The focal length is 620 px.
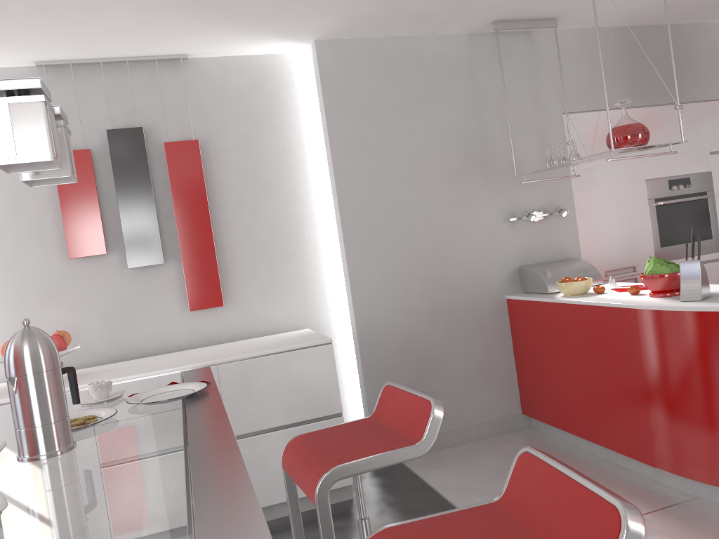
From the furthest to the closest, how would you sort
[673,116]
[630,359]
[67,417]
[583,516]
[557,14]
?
1. [673,116]
2. [557,14]
3. [630,359]
4. [67,417]
5. [583,516]

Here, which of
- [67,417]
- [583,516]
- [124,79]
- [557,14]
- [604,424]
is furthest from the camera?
[557,14]

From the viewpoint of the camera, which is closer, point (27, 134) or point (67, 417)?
point (27, 134)

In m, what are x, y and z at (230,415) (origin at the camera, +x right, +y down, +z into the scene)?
(-0.65, 0.73, 3.12)

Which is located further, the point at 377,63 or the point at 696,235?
the point at 696,235

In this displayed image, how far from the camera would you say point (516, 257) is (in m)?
4.11

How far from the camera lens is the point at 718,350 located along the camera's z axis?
2593mm

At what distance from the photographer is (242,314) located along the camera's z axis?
381cm

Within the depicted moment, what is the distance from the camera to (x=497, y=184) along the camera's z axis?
4.08 metres

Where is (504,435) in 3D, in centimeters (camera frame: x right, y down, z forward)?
(93, 107, 401)

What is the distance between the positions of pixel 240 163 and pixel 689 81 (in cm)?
328

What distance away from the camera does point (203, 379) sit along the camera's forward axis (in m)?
1.92

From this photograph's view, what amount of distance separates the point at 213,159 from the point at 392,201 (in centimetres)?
112

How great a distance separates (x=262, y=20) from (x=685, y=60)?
3.12 meters

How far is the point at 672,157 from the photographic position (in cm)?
447

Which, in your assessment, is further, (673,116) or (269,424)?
(673,116)

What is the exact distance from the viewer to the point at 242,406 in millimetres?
3136

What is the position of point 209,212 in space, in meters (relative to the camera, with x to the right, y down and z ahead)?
(-0.89, -0.34, 3.70)

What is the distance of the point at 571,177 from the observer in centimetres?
423

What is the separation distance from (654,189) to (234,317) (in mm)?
3057

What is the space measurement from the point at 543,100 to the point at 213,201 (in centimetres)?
227

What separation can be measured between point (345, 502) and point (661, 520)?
1.52 meters

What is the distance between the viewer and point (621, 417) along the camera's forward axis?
124 inches
